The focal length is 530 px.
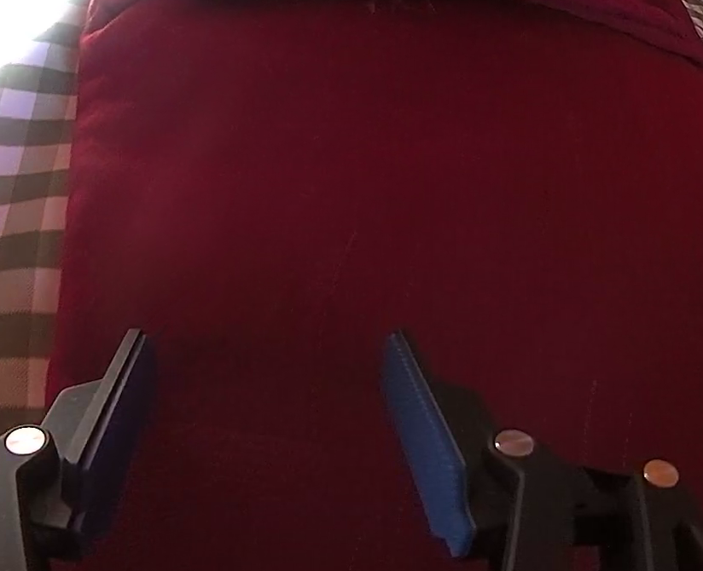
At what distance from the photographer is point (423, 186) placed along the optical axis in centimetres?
18.3

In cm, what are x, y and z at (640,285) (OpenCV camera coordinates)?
(11.4, 0.4, 18.4)

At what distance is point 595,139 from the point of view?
0.732 ft

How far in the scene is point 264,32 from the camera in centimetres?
21.3

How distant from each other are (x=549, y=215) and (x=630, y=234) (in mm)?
42

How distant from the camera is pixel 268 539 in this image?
11.6cm

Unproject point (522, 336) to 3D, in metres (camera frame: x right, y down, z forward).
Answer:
(0.054, 0.017, 0.161)

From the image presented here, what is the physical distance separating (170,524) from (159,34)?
0.19 meters

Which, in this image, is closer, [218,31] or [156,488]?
[156,488]

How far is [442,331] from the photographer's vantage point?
155mm

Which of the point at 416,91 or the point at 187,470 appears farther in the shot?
the point at 416,91

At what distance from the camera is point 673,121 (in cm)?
25.6

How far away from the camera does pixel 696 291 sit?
19.0 centimetres

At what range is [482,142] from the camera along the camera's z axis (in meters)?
0.20

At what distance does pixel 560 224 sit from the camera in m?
0.19

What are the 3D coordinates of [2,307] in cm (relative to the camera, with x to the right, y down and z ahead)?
(-10.2, 1.0, 13.1)

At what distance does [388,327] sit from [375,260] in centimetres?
2.3

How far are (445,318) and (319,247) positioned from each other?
4.4 cm

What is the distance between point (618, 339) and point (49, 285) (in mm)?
188

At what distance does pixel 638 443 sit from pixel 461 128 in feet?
0.45
